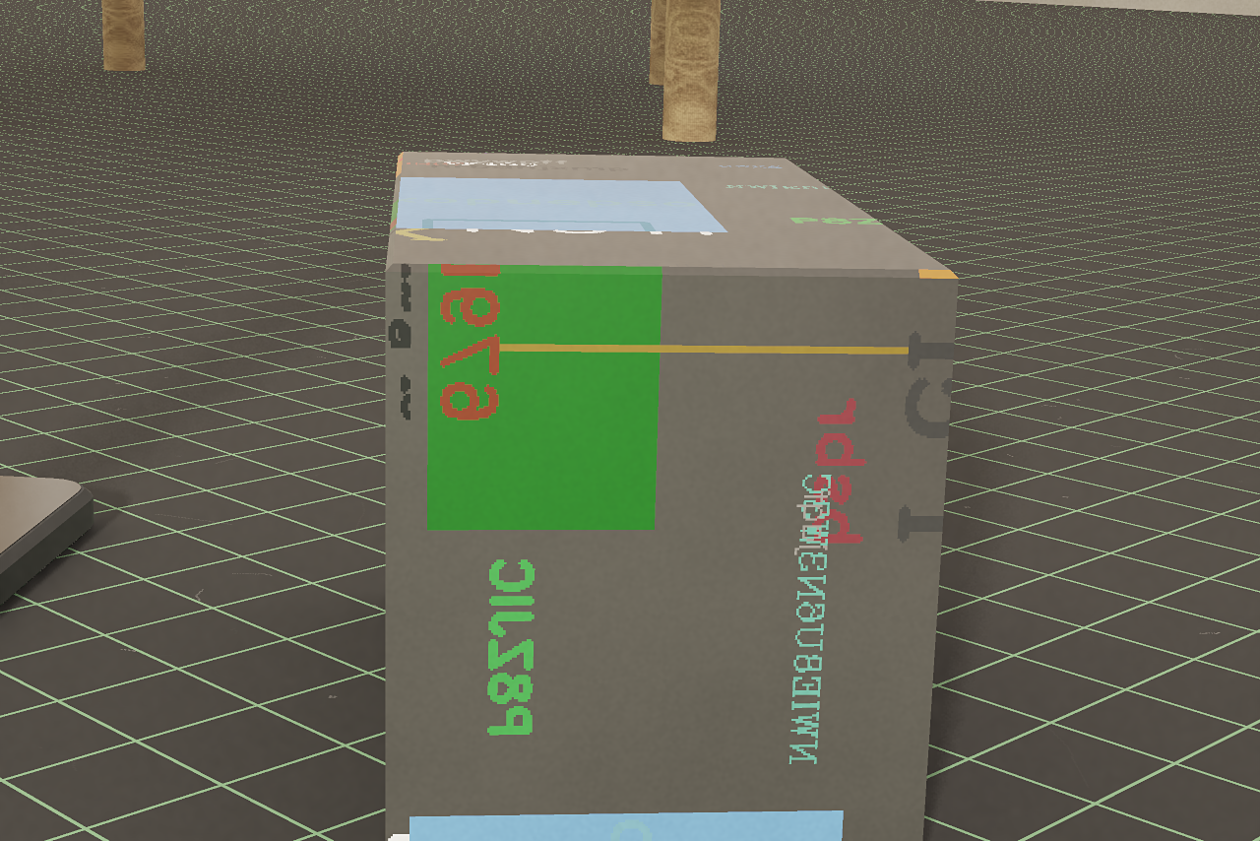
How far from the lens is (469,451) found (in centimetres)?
23.4

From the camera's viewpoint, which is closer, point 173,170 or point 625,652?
point 625,652

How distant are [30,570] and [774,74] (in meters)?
1.295

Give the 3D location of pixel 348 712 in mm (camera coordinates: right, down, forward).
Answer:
(-40, 42, 300)

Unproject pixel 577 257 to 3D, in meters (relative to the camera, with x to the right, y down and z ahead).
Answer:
(-0.006, -0.018, 0.236)

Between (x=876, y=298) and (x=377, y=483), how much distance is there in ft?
0.672

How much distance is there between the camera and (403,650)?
0.782ft

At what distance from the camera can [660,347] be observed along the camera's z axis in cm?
23.3

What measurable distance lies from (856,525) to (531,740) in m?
0.045

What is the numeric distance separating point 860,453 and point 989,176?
0.757 m

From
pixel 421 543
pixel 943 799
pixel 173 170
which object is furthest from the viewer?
pixel 173 170

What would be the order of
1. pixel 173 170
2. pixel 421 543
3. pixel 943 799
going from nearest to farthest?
pixel 421 543
pixel 943 799
pixel 173 170

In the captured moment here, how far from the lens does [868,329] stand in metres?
0.235

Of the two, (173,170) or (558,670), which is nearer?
(558,670)

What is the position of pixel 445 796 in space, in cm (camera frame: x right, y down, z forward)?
(-2.1, 4.3, 24.3)

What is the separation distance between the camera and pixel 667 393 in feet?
0.769

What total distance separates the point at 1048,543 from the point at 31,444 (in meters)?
0.212

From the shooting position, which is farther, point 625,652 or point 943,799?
point 943,799

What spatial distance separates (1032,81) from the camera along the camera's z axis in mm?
1598

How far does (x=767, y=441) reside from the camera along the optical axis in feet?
0.776

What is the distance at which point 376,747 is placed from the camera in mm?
288

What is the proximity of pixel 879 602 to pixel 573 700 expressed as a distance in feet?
0.121

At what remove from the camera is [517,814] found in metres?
0.244
